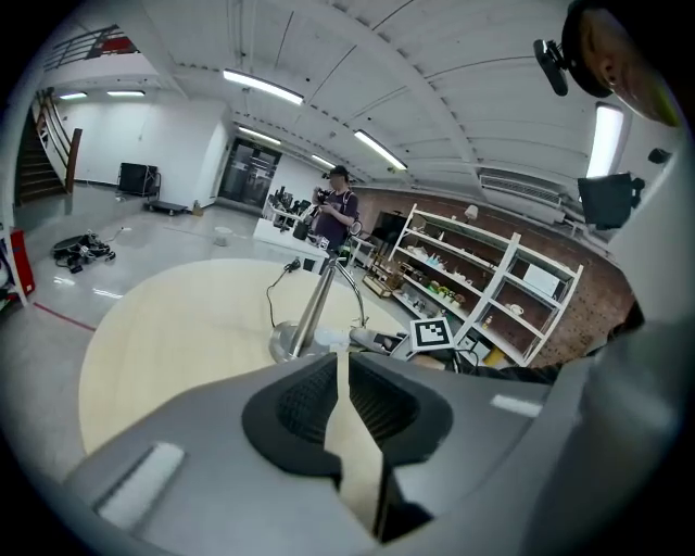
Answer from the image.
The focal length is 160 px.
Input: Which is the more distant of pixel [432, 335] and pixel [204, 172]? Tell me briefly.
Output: It would be pixel [204, 172].
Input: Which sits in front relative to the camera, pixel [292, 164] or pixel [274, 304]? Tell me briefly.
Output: Pixel [274, 304].
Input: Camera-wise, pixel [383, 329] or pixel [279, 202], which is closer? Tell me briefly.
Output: Pixel [383, 329], I think.
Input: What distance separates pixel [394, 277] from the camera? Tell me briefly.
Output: It's roughly 3.36m from the lens.
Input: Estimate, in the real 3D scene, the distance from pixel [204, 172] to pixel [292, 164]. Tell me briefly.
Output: Looks like 2.72m.
